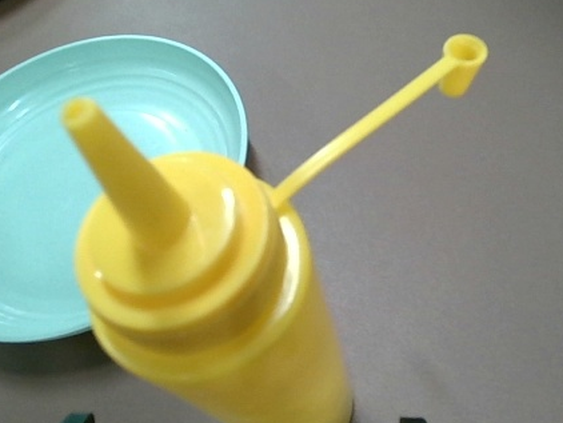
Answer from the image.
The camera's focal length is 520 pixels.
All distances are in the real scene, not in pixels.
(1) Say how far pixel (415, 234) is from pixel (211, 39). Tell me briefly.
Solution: Best guess: 20 centimetres.
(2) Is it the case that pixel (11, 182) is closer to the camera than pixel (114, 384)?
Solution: no
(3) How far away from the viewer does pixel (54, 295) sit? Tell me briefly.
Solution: I'd say 26 centimetres.
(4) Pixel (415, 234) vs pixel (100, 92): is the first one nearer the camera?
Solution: yes
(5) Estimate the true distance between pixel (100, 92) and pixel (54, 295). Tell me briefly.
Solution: 14 centimetres
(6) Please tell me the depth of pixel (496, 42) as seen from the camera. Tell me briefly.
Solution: It's about 31 centimetres away.
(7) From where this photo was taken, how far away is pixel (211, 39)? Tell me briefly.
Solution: About 36 centimetres from the camera.
